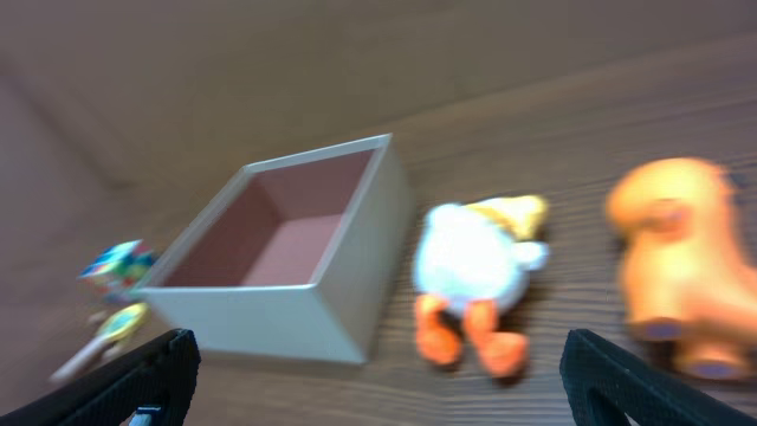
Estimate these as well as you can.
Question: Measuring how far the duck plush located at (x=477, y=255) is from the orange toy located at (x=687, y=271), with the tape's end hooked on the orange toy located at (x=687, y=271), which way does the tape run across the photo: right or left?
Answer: left

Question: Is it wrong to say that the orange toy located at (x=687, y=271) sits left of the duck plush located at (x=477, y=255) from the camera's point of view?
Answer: yes

